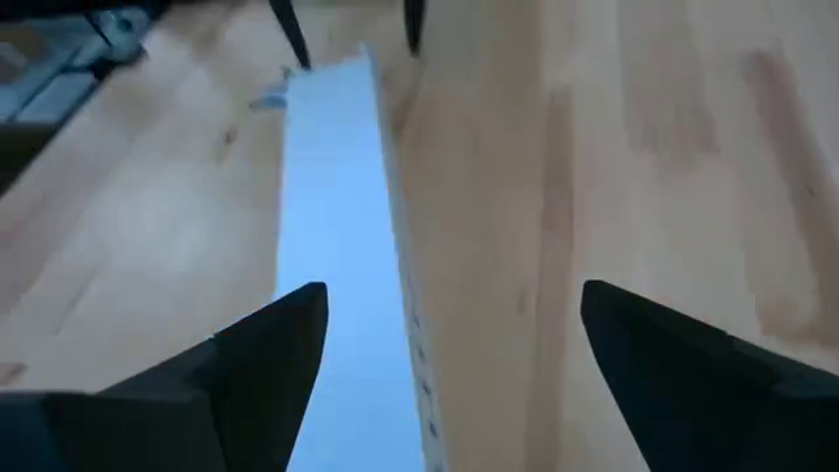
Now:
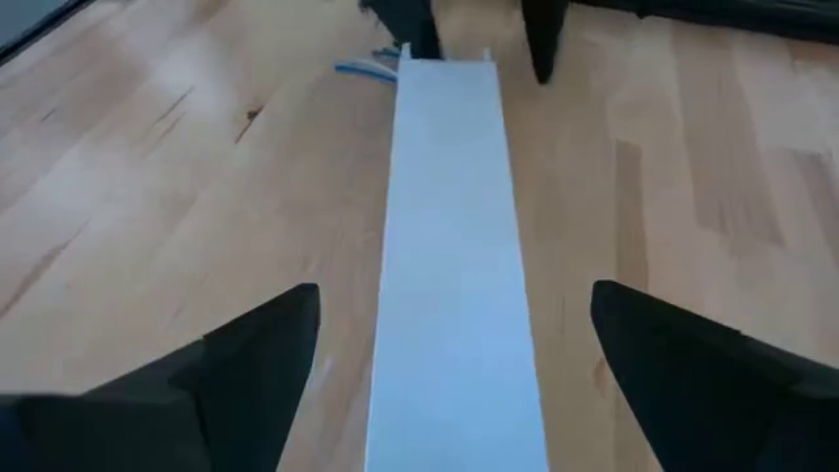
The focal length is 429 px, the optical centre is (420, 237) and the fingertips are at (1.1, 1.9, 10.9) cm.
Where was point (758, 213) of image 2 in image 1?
[696, 125]
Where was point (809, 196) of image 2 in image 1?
[752, 96]
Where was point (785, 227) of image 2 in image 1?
[724, 134]
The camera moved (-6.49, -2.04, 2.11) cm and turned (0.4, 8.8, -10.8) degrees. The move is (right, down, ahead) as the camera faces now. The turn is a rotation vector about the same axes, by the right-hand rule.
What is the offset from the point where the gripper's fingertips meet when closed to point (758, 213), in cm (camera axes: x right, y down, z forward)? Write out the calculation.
Same point in image 1: (696, 125)
Lens distortion: small
With the camera's turn undone = (696, 125) rotated by (-0.4, -8.8, 10.8) degrees = (625, 181)
Disparity in x = 625 - 758 = -133 px
Pixels from centre = 625 - 420 = 205 px
Depth = (focal length × move right - pixels from centre × move ahead) / disparity = (429 × (-6.49) - 205 × 2.11) / (-133) = (-2784.21 - 432.55) / (-133) = -3216.76 / (-133) = 24.2 cm
Right of the camera ≈ 19.4 cm
Down from the camera ≈ -1.4 cm
Offset = (right, down, depth) - fingertips = (19.4, -1.4, 24.2) - (1.1, 1.9, 10.9) = (18.3, -3.3, 13.3) cm
Would the fingertips close on that exact spot? no
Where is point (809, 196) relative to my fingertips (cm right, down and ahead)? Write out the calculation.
Same point in image 1: (752, 96)
Lens distortion: small
With the camera's turn undone = (752, 96) rotated by (-0.4, -8.8, 10.8) degrees = (674, 165)
Disparity in x = 674 - 809 = -135 px
Pixels from centre = 674 - 420 = 254 px
Depth = (focal length × move right - pixels from centre × move ahead) / disparity = (429 × (-6.49) - 254 × 2.11) / (-135) = (-2784.21 - 535.94) / (-135) = -3320.15 / (-135) = 24.6 cm
Right of the camera ≈ 22.6 cm
Down from the camera ≈ -2.4 cm
Offset = (right, down, depth) - fingertips = (22.6, -2.4, 24.6) - (1.1, 1.9, 10.9) = (21.5, -4.3, 13.7) cm
Would the fingertips close on that exact spot? no
